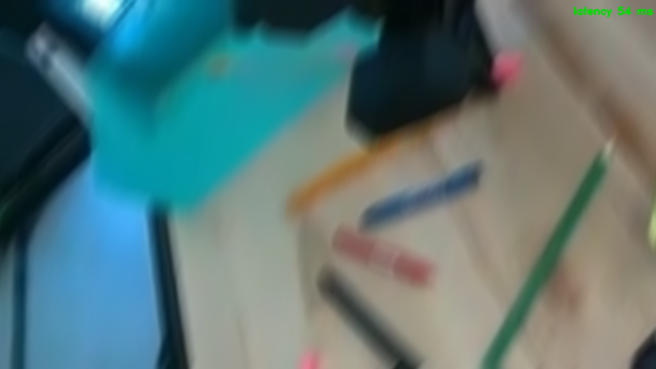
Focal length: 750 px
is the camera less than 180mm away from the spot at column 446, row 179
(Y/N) N.
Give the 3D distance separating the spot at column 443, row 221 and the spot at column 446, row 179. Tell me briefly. Just about 29mm.
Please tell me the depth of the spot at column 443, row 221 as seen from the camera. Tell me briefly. About 435mm.
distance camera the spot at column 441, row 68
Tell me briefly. Close to 346mm.
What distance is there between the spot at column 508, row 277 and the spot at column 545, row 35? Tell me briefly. Estimated: 160mm.
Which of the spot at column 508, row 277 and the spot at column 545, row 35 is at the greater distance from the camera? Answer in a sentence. The spot at column 545, row 35 is the more distant one.
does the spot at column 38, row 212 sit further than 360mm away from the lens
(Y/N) Y.
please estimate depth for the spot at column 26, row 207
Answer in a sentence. Its depth is about 822mm.
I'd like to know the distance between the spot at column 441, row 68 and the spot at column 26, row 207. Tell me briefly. Best guess: 592mm.
